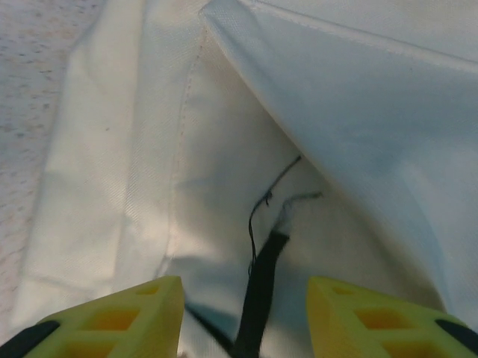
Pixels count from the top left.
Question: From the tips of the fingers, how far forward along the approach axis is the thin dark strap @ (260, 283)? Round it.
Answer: ~3 cm

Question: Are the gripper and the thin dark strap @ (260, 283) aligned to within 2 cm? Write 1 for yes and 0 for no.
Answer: 0

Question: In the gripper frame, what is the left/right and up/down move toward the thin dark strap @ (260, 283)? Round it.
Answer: right by 1 cm, down by 3 cm

